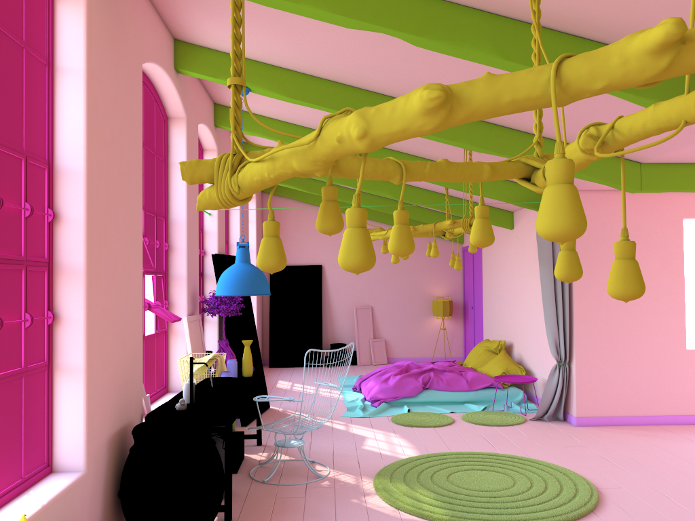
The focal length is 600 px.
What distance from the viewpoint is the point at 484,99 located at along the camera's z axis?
4.33 feet

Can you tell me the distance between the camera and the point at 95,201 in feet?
12.2

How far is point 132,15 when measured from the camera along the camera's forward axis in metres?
4.47

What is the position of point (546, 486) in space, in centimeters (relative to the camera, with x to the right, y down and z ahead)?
(171, 188, 516)

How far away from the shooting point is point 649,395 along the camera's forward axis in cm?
748

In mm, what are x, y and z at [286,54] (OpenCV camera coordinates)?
(-540, -1894, 5352)

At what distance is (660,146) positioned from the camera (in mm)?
5274

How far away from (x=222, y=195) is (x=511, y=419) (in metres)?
6.52

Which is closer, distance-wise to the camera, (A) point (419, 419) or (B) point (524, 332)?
(A) point (419, 419)

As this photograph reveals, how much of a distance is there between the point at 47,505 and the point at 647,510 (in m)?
4.26

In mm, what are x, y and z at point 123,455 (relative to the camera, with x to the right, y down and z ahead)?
(-1555, 1308, 4185)

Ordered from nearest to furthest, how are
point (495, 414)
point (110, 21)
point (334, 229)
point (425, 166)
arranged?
point (334, 229) < point (425, 166) < point (110, 21) < point (495, 414)

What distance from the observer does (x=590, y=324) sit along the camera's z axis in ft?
24.5

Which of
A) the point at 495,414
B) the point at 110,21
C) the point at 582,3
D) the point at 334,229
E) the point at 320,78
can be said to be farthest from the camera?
the point at 495,414

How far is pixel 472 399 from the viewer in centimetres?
880

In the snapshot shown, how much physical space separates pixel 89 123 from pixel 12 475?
2024mm

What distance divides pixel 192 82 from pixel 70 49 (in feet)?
9.65

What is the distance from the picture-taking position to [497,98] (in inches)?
51.7

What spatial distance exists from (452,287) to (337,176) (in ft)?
37.9

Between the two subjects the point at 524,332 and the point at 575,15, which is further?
the point at 524,332

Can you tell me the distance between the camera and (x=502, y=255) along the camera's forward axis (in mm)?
10476

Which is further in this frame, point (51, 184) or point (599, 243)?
point (599, 243)

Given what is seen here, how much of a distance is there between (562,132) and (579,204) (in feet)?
15.5
